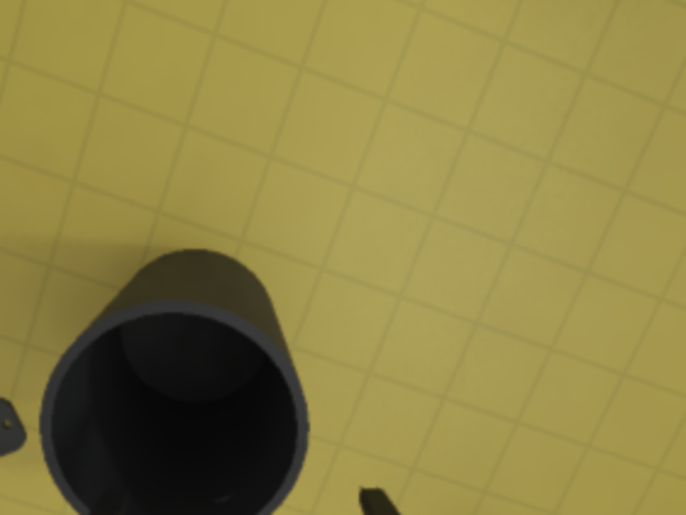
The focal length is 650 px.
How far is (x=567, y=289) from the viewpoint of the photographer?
0.294 metres

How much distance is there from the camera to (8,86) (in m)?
0.242

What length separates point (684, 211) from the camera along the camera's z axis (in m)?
0.298

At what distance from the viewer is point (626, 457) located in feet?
1.015

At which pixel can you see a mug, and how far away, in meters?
(181, 411), 0.253 meters

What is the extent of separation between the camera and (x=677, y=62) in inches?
11.39
